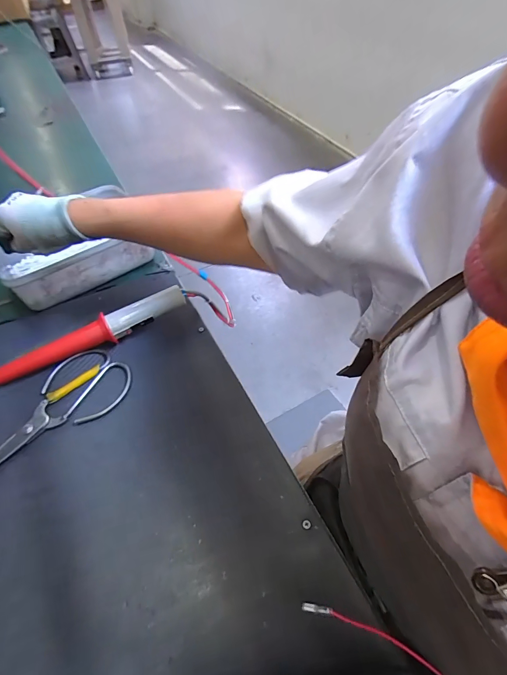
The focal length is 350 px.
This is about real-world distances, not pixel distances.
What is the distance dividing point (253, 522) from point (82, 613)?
0.17m

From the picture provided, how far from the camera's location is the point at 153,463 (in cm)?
36.6

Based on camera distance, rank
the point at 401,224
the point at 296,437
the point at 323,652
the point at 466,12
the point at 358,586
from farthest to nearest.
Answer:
the point at 466,12
the point at 296,437
the point at 358,586
the point at 323,652
the point at 401,224

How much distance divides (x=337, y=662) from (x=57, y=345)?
0.43 m

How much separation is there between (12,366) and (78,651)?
308 mm

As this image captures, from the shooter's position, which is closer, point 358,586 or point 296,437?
point 358,586

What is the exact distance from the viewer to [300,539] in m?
0.32

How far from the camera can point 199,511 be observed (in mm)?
335

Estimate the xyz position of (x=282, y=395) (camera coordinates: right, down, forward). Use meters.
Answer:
(0.106, 0.217, 1.272)

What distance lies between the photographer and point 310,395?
125.6 cm

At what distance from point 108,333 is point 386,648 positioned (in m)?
0.43

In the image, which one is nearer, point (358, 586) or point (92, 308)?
point (358, 586)

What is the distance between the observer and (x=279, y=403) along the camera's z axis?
124.3 cm

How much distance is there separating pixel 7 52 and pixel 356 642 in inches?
90.59

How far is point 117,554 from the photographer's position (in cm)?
31.2

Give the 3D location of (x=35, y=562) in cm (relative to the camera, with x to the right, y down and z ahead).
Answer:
(-20.2, 20.9, 30.6)

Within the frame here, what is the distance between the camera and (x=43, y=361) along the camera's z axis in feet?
1.41

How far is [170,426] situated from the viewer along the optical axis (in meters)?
0.40

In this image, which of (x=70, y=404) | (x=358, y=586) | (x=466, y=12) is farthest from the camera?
(x=466, y=12)

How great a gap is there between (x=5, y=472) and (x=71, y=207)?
11.45 inches

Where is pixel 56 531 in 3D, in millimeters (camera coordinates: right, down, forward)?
(-191, 189, 323)

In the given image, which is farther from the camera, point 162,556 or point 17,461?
point 17,461

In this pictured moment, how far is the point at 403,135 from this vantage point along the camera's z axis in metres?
0.23
